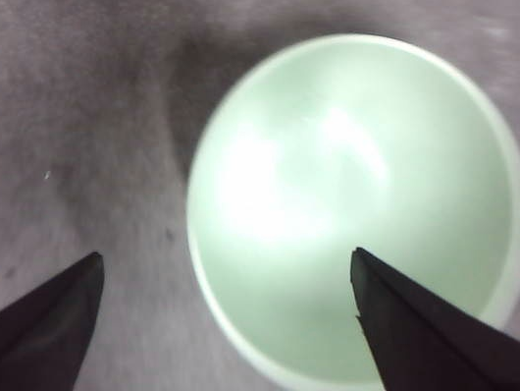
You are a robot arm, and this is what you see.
[request] Would moving the gripper 70 mm in its pointing direction leave it still before the green bowl near <353, 140>?
[reply] yes
[request] how to center the jaws on the green bowl near <353, 140>? left or right, up or down, how much
(Unit: millimeters) Digits only. Count right and down as positive.
[reply] (+60, -1)
